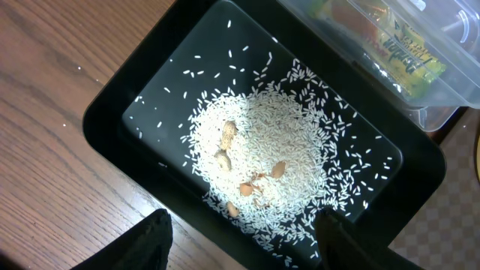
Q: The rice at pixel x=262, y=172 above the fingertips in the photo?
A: Yes.
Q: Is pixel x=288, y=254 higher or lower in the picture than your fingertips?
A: Lower.
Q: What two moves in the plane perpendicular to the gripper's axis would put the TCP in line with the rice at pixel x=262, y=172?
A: 0.8 in to the right; 2.6 in down.
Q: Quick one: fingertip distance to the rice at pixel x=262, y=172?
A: 5.7 in.
